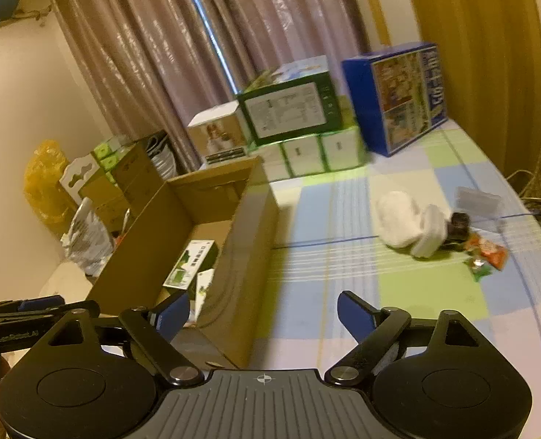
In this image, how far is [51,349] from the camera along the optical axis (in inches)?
1.99

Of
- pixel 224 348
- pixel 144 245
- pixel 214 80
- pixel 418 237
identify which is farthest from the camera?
pixel 214 80

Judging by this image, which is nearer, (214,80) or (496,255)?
(496,255)

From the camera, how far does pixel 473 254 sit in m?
0.32

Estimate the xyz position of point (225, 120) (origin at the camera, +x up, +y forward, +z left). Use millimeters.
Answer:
(234, 610, 105)

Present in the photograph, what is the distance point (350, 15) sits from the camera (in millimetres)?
1124

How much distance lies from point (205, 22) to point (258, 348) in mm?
1615

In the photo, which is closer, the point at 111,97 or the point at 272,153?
the point at 272,153

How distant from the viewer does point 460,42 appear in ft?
1.67

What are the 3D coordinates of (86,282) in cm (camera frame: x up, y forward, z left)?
(-30.4, 111.4, 91.2)

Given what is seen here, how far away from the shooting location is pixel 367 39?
1189mm

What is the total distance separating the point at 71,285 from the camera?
3.744 ft

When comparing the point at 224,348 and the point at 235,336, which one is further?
the point at 235,336

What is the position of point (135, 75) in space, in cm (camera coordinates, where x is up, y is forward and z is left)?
(96.7, 147.5, 88.8)

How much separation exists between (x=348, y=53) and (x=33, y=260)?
87.38 inches

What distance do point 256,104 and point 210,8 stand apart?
1168 millimetres

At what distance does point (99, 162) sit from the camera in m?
1.42

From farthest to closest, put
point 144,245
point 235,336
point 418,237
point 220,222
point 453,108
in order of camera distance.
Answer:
point 453,108, point 220,222, point 144,245, point 418,237, point 235,336

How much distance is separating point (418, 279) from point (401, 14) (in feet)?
2.59

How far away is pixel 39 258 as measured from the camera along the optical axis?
1229mm

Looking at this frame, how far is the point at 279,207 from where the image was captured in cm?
57.4

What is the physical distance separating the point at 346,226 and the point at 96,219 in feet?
3.78

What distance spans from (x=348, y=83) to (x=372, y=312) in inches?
22.92
